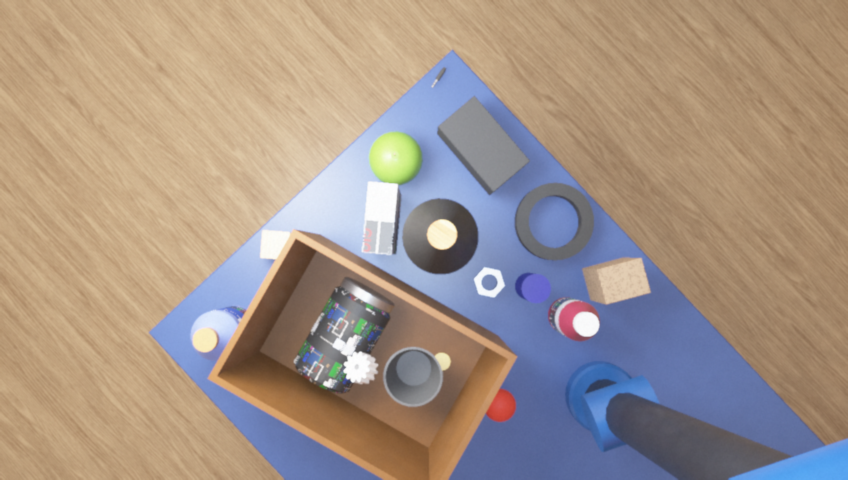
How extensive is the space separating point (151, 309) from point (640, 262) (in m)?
1.164

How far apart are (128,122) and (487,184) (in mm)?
1048

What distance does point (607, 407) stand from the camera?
2.929ft

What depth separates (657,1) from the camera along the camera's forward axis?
167.6 centimetres

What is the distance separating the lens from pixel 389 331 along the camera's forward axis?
1051 mm

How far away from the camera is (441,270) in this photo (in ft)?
2.670

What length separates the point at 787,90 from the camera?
1.672m

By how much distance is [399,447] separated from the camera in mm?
965

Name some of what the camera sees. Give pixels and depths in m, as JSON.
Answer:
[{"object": "cube", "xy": [272, 243], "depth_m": 1.018}, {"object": "box", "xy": [616, 280], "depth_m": 0.961}]

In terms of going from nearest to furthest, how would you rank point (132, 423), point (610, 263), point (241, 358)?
1. point (241, 358)
2. point (610, 263)
3. point (132, 423)

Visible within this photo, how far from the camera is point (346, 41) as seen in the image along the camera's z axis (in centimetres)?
167.5

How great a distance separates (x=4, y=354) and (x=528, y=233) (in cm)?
131.2

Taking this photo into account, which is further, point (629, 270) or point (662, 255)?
point (662, 255)

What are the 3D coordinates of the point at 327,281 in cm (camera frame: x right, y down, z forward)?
(-14.1, 6.1, 105.2)

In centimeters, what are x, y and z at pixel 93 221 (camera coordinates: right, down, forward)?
(-76.6, -4.3, 166.6)

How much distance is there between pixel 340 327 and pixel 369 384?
0.430 ft

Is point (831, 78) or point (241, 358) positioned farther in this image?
point (831, 78)

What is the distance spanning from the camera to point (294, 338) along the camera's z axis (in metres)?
1.051
